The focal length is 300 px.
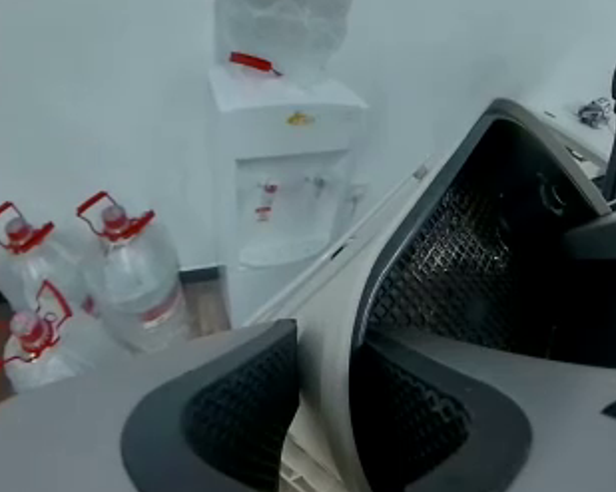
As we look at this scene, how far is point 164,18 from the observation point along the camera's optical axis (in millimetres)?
510

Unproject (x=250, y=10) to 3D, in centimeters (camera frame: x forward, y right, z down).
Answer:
(38.9, -10.1, -37.8)

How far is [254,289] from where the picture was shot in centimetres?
85.1

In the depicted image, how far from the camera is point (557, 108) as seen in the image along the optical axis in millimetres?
1226

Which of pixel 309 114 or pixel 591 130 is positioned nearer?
pixel 309 114

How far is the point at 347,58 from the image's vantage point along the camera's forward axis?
0.730m

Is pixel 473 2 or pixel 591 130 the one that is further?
pixel 591 130

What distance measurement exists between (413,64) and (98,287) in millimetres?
1141

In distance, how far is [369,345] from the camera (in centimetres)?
9.5

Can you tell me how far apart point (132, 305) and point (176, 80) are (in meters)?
0.604

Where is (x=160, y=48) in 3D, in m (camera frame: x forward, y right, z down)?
(0.556, -0.352, -0.438)

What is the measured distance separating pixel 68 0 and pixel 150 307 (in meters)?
0.794

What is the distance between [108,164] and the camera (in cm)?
71.5

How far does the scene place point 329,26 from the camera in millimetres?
438

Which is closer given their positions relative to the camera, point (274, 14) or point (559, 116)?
point (274, 14)

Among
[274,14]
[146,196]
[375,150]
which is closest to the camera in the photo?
[274,14]

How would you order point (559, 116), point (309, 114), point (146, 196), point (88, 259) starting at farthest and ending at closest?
point (559, 116) > point (146, 196) > point (88, 259) > point (309, 114)

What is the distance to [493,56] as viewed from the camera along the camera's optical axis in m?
0.875

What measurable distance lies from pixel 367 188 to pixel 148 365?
3.717ft

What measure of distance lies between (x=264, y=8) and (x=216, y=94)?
174 millimetres

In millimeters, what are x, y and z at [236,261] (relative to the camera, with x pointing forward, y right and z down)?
(741, -175, 42)

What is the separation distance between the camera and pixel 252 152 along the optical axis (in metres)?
0.524
